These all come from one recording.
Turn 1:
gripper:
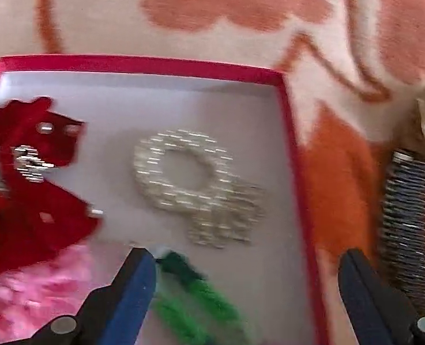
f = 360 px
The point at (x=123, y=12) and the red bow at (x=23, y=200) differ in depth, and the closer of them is the red bow at (x=23, y=200).
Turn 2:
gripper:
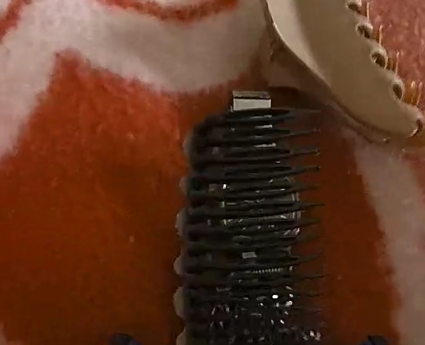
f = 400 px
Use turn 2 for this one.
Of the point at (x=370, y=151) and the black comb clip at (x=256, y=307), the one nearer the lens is the black comb clip at (x=256, y=307).
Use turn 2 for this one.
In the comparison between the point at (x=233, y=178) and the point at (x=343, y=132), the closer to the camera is the point at (x=233, y=178).
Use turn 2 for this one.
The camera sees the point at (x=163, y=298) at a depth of 122 mm.
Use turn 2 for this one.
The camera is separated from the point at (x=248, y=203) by 125 mm.
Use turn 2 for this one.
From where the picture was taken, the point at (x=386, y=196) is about 134 mm away.
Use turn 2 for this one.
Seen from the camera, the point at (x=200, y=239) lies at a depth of 124 mm.
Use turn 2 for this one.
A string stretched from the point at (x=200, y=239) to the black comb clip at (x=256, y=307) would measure 27 mm.
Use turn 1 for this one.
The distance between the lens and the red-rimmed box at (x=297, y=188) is 210 mm.
